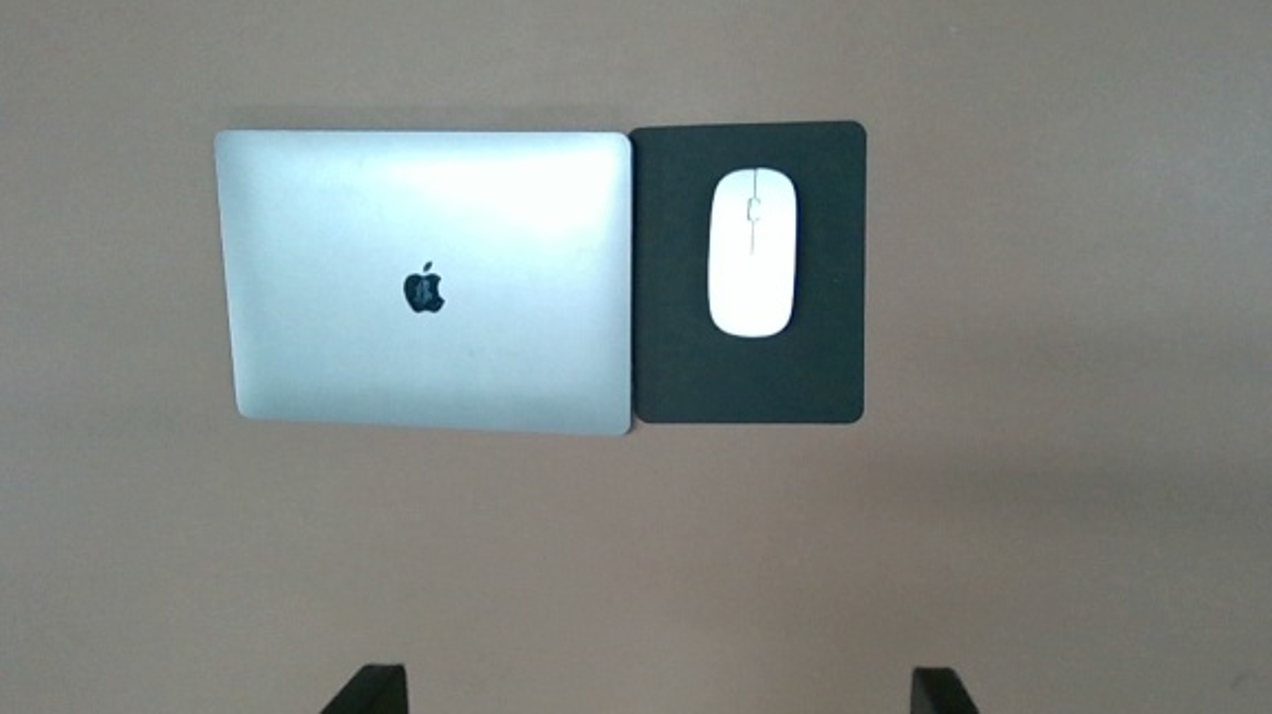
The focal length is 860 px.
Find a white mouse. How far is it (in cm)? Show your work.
Position in the image: (757, 203)
Opposite edges: (749, 336), (755, 171)
Span in the image = √((755 - 749)² + (336 - 171)²) = 165 px
Physical span ≈ 11.1 cm
Depth = focal length × physical span / span in the image = 860 × 11.1 / 165 = 57.9 cm
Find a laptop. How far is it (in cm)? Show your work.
Position in the image: (424, 278)
Opposite edges: (229, 280), (630, 283)
Span in the image = √((630 - 229)² + (283 - 280)²) = 401 px
Physical span ≈ 30.2 cm
Depth = focal length × physical span / span in the image = 860 × 30.2 / 401 = 64.8 cm
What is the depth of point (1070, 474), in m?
0.603
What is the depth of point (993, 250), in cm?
58.0
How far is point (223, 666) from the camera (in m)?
0.697
